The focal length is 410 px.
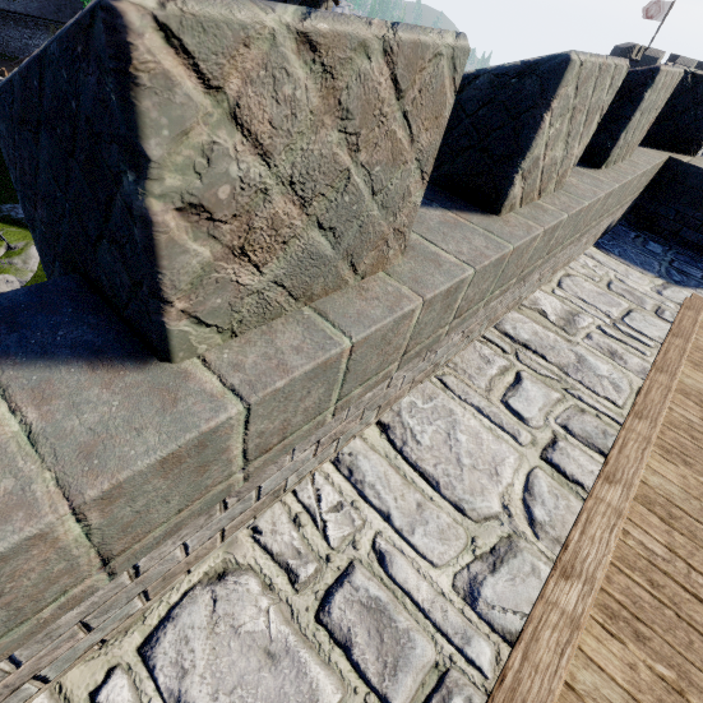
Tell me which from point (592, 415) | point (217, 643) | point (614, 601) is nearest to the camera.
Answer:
point (217, 643)

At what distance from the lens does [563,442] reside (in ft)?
9.51

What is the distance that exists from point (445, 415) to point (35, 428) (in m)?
2.32

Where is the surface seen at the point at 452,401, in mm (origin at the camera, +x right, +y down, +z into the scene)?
(730, 359, 2966)

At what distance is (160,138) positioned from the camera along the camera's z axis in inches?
36.1

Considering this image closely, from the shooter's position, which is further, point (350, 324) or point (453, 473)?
point (453, 473)

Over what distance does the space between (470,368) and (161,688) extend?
2.65 metres

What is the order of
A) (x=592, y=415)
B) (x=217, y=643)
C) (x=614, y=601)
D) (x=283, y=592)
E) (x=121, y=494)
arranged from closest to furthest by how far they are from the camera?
(x=121, y=494), (x=217, y=643), (x=283, y=592), (x=614, y=601), (x=592, y=415)

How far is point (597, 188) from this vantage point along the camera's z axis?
13.1 feet

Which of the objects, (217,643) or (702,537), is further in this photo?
(702,537)

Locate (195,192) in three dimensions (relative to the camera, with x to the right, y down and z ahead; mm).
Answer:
(-407, -417, 1061)

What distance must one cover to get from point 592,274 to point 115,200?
5.29 meters

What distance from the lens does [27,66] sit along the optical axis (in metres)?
1.10

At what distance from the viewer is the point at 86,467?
1.08 metres

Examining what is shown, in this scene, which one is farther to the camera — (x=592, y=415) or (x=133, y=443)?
(x=592, y=415)

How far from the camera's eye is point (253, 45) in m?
0.95

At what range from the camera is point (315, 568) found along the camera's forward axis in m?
1.98

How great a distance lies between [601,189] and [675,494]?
2840 mm

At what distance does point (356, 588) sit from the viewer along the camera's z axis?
1.95 m

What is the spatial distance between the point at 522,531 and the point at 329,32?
2482mm

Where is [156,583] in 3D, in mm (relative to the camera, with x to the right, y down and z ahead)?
(-791, 939, 1656)

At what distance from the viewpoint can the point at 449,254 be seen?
2.38 meters

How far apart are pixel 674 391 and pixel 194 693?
162 inches
